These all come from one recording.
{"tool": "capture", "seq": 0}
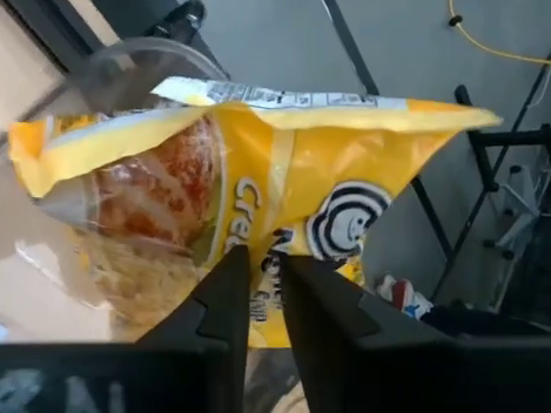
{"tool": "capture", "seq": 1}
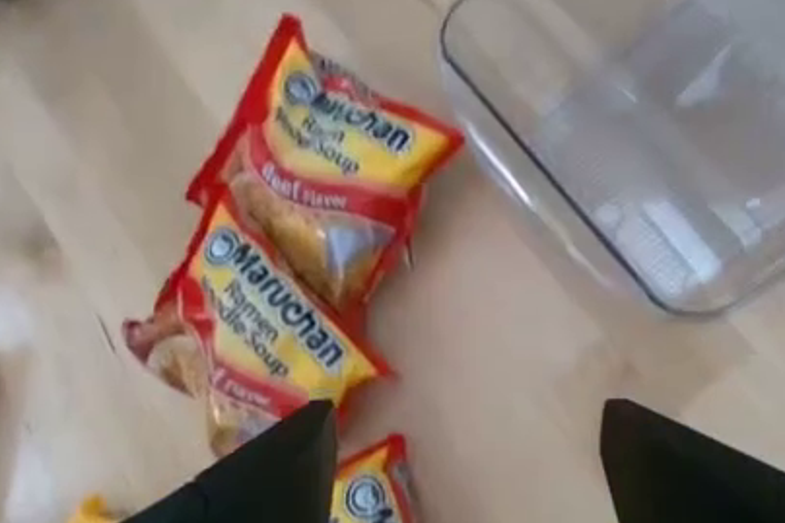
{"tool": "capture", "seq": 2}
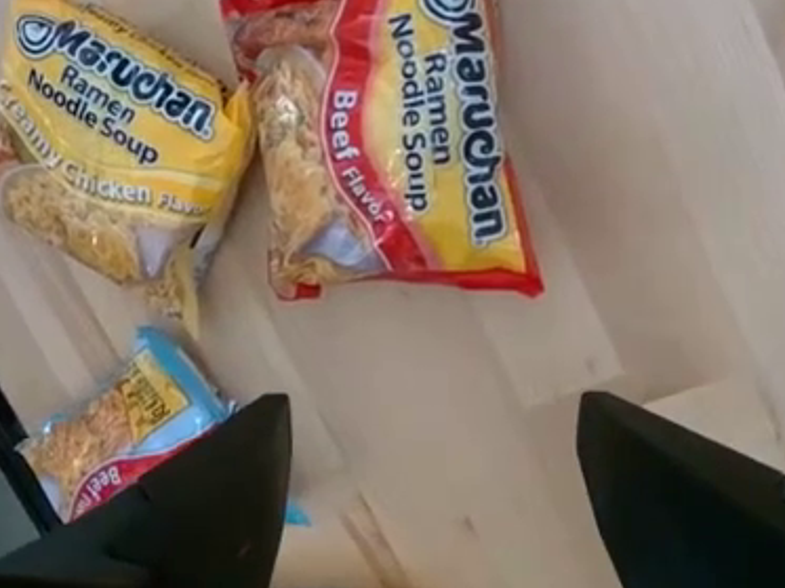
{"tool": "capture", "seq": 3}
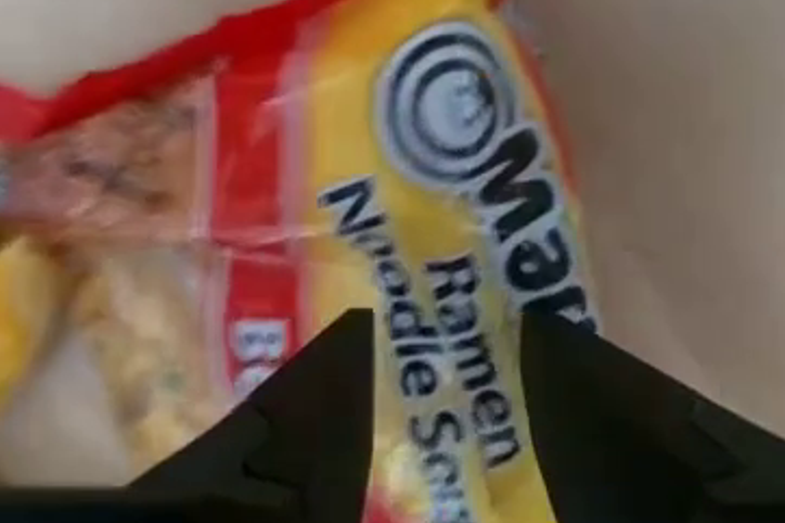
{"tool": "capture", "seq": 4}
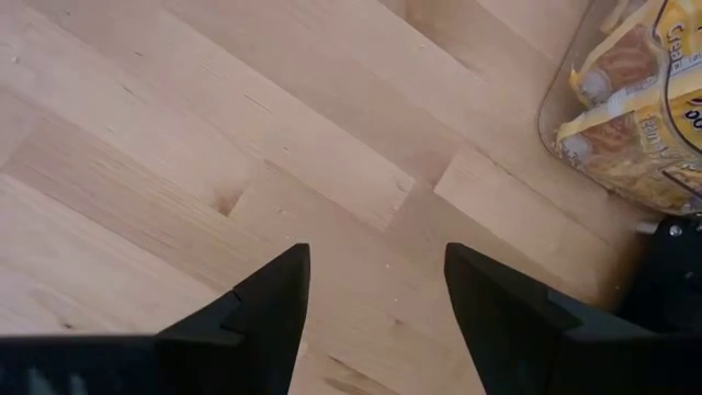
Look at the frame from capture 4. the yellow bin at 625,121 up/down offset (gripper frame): up: 0.8 inches
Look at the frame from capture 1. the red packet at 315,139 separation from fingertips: 9.9 inches
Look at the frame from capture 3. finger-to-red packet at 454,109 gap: 1.4 inches
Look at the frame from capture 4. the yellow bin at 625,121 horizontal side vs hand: right
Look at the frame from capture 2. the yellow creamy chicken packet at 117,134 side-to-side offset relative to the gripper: left: 4.6 inches
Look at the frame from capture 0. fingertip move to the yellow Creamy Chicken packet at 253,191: left: 0.2 inches / up: 1.0 inches / back: 0.3 inches
